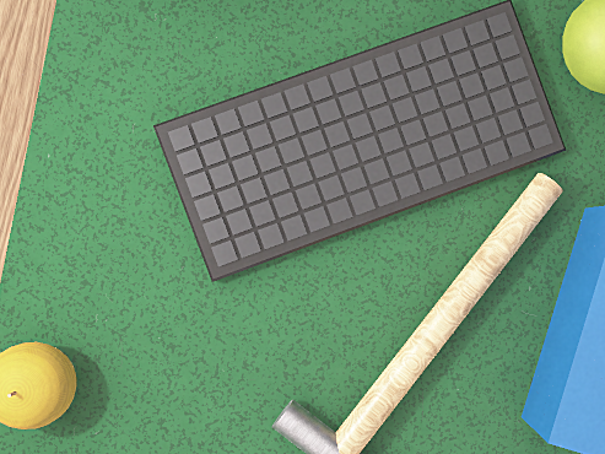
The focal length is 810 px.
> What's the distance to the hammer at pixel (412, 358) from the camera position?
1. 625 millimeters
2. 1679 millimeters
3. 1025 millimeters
1
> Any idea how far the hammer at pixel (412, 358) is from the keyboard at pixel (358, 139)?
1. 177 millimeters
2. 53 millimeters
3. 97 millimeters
1
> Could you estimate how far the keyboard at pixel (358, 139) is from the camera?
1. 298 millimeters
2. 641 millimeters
2
